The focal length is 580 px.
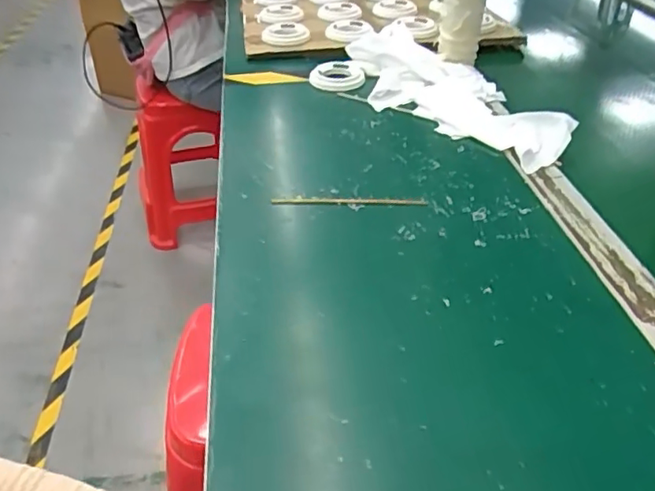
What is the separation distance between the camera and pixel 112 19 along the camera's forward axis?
158.8cm

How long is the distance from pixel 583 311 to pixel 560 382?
79mm

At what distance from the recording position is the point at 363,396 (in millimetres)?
370

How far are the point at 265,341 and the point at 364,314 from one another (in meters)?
0.076

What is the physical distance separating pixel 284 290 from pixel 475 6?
1.862 feet

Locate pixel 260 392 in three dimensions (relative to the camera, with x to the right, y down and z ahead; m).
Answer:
(-0.044, 0.095, 0.373)

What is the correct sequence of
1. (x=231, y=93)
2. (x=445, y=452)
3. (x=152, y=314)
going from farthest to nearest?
(x=152, y=314), (x=231, y=93), (x=445, y=452)

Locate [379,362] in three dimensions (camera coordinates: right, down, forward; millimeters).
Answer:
(35, 79, 394)

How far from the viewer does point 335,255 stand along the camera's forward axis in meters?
0.481

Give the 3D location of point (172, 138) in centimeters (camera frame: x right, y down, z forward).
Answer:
(-45.3, -31.3, 166.6)

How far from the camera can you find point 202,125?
1.622 metres

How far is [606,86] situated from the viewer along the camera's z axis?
1.627 meters

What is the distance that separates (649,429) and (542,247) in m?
0.183

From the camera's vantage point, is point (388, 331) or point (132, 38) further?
point (132, 38)

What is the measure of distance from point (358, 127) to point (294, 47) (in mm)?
291

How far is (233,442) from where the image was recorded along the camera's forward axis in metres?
0.342

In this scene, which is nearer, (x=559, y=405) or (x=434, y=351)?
(x=559, y=405)

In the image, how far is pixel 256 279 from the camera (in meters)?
0.458

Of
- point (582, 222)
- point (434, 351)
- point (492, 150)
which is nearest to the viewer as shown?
point (434, 351)

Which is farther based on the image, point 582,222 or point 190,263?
point 190,263

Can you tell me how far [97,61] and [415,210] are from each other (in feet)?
5.089

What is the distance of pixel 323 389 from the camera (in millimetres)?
374

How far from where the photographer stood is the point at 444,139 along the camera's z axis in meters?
0.675
